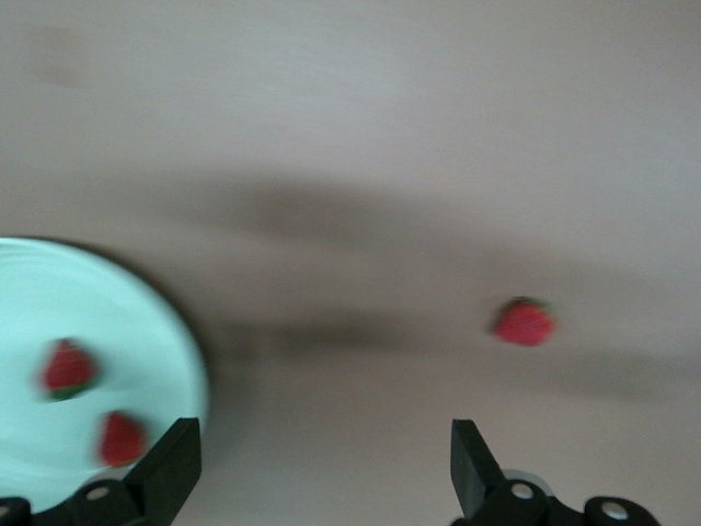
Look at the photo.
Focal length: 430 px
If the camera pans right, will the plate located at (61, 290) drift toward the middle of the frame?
no

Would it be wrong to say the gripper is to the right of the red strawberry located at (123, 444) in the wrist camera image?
no

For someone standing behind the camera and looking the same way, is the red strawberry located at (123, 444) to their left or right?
left

